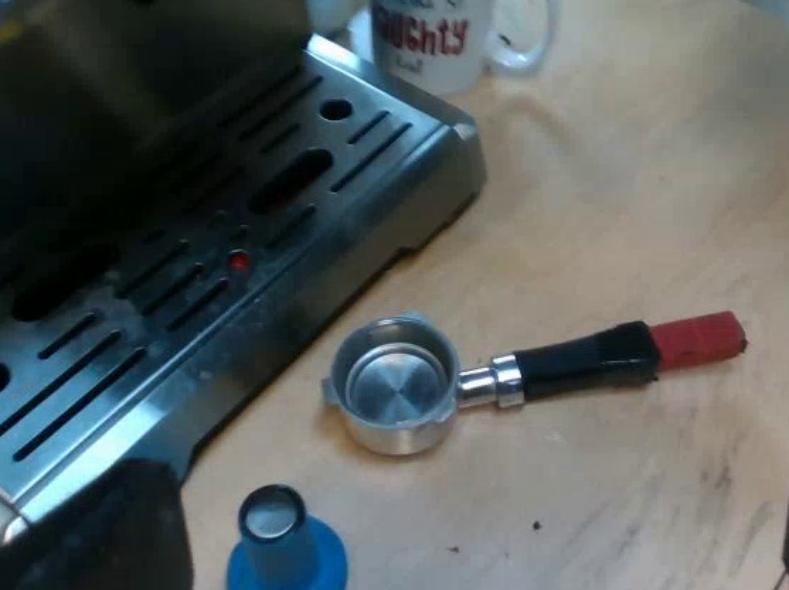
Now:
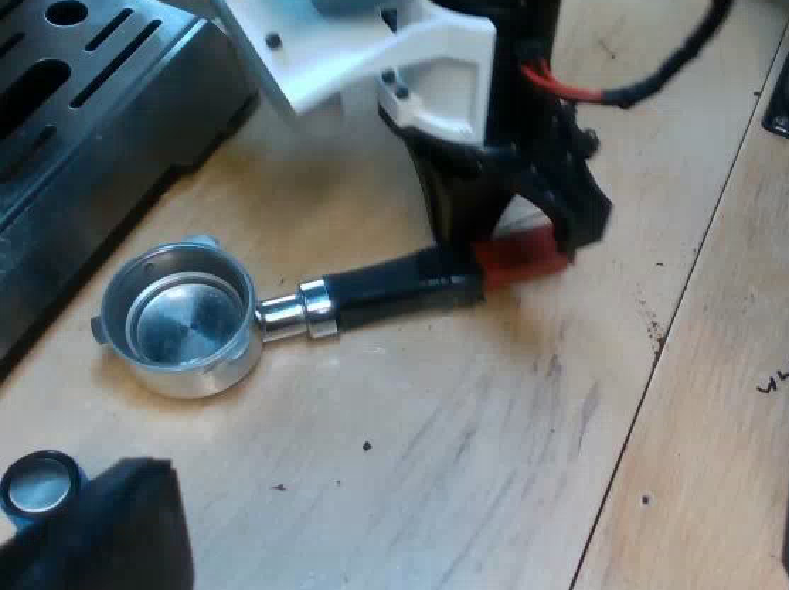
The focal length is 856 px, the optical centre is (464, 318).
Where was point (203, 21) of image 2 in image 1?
[446, 127]
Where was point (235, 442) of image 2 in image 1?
[422, 500]
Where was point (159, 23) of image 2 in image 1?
[409, 125]
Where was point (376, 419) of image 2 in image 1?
[547, 501]
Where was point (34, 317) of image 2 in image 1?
[275, 365]
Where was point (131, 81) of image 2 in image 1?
[380, 174]
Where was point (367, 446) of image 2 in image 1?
[537, 525]
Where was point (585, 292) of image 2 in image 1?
[763, 411]
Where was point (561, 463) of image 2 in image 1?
[721, 576]
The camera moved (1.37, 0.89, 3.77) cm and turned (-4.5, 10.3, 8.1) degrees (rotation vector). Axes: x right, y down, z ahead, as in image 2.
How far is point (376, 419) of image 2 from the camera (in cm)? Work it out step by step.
Match in image 1: (547, 501)
Lens distortion: small
With the camera's turn undone = (547, 501) rotated by (4.5, -10.3, -8.1) degrees = (413, 429)
Parallax in x = 413 - 376 = 37 px
Pixels from centre = 413 - 464 = -51 px
Depth = (focal length * move right - pixels from centre * move ahead) / parallax = (856 * 1.37 - (-51) * 3.77) / 37 = (1172.72 - (-192.27)) / 37 = 1364.99 / 37 = 36.9 cm
